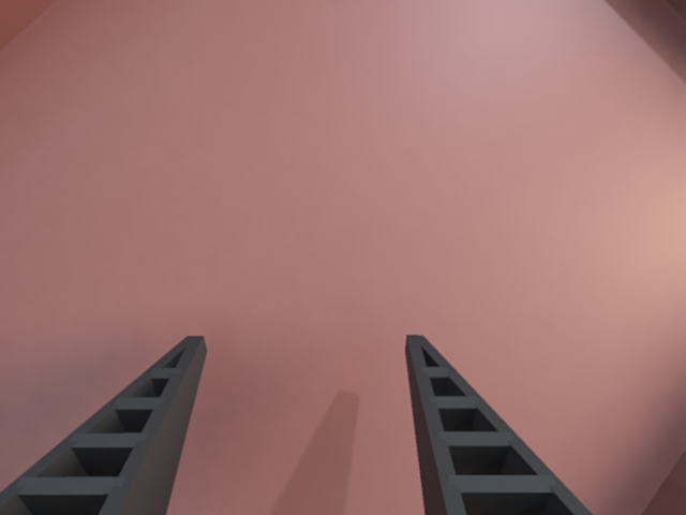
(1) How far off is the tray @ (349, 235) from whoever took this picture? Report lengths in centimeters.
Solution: Around 14 cm.
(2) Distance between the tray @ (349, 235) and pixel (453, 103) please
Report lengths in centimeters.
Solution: Roughly 6 cm.
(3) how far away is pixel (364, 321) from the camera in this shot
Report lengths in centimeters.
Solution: 14 cm from the camera.
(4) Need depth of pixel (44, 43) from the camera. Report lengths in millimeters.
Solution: The depth is 132 mm.
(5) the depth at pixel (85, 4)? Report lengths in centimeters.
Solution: Close to 13 cm.
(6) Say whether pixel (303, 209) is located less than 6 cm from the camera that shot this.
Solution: No
